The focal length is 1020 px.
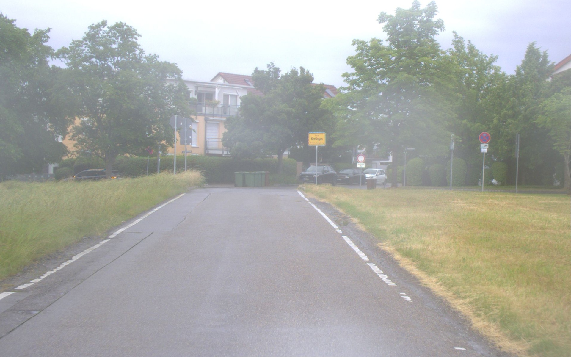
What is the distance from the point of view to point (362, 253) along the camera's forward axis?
16.9 m

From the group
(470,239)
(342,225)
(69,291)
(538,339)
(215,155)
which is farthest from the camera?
(215,155)

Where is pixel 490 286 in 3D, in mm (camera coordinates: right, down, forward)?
(2494, 1337, 12277)

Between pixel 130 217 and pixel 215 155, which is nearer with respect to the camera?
pixel 130 217

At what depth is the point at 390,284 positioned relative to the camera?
42.3ft

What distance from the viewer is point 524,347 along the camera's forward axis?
8.59 meters

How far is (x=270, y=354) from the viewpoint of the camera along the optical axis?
26.9 feet

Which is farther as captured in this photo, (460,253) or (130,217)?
(130,217)

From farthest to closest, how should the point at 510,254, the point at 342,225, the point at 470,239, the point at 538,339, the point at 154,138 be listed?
the point at 154,138, the point at 342,225, the point at 470,239, the point at 510,254, the point at 538,339

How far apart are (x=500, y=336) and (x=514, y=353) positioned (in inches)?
27.0

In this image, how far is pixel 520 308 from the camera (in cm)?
1042

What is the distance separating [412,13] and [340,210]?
82.6 feet

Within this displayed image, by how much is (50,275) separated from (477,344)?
24.7ft

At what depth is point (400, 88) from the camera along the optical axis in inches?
2046

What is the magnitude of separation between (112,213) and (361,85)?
33519 millimetres

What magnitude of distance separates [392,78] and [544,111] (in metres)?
13.2

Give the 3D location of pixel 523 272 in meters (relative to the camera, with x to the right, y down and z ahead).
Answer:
(3.19, 1.29, 13.55)

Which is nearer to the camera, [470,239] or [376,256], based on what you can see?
[376,256]

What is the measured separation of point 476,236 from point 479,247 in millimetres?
1715

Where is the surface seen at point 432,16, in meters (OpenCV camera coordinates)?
(7.68, -8.09, 52.43)

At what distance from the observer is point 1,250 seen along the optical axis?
43.4 ft

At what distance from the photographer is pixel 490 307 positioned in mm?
10542

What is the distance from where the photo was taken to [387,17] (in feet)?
175
